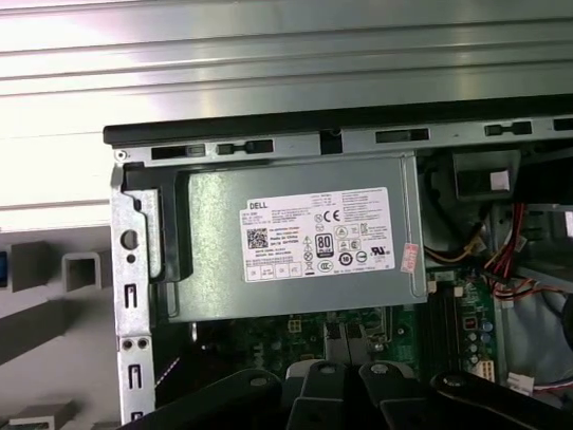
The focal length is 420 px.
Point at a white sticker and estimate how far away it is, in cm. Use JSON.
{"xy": [326, 234], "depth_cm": 21.6}
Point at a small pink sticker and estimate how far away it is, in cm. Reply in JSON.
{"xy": [408, 263], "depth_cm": 21.6}
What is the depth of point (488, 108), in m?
0.210
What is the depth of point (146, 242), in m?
0.200
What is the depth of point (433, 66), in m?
0.383
